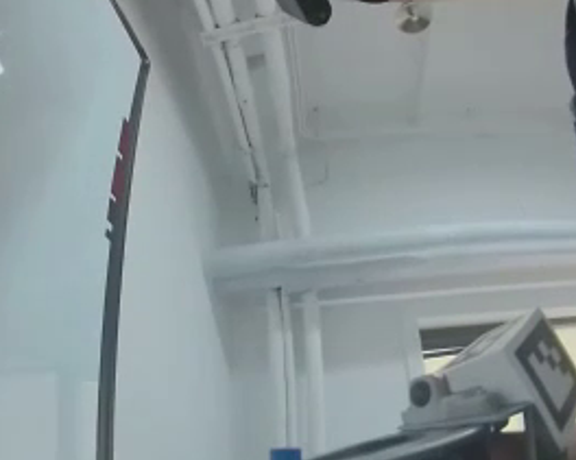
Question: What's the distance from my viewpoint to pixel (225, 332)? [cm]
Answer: Approximately 194.4 cm.

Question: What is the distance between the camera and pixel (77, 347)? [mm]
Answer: Approximately 208 mm.

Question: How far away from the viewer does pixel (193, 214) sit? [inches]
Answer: Approximately 69.3 in.

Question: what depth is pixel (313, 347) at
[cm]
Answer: Approximately 188.8 cm.

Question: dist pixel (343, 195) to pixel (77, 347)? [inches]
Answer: Approximately 90.4 in.

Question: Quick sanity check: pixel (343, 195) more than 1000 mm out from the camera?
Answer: Yep.

